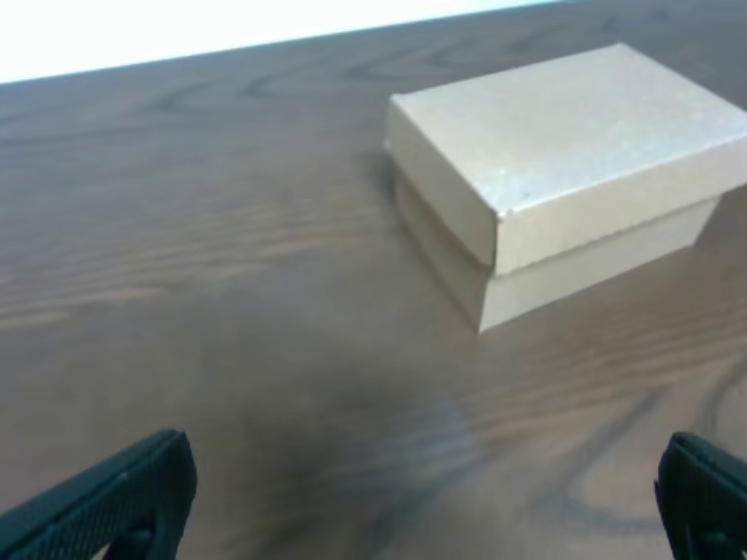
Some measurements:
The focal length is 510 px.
Q1. Do the fingers need to come up or go down in the wrist cam's view to aim at the box at <562, 153>?
A1. Up.

Q2. Robot, how far forward along the tool axis is the box at <562, 153> from your fingertips? I need it in inches. No need to be exact.
A2. 8 inches.

Q3. Determine whether the box at <562, 153> is positioned to the right of the gripper in the frame.
A3. Yes.

